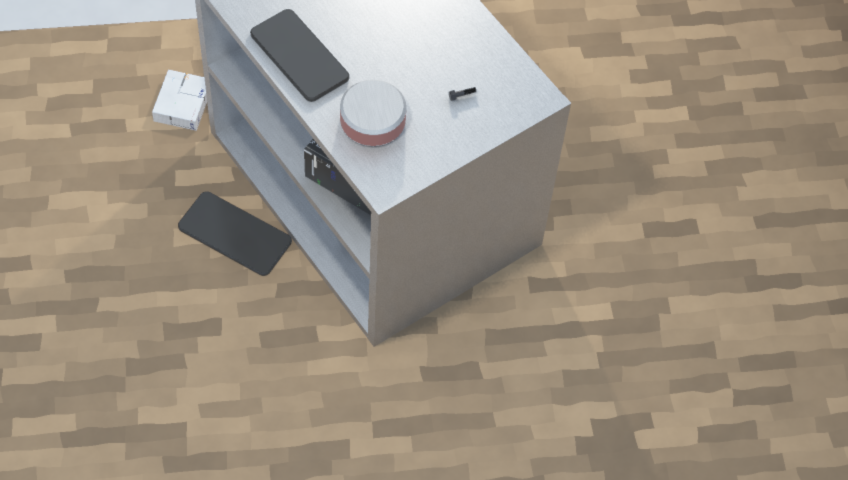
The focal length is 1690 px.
Distance from camera to pixel (297, 190): does it exceed 600cm?
A. Yes
B. No
B. No

For this photo, is the box at (181, 100) or the can at (373, 112) closer to the camera?
A. the can
B. the box
A. the can

Find the depth of the phone at (235, 233).
A. 251cm
B. 151cm
A. 251cm

Which sits further from the lens, pixel (554, 102) or pixel (236, 201)?
A. pixel (236, 201)
B. pixel (554, 102)
A. pixel (236, 201)

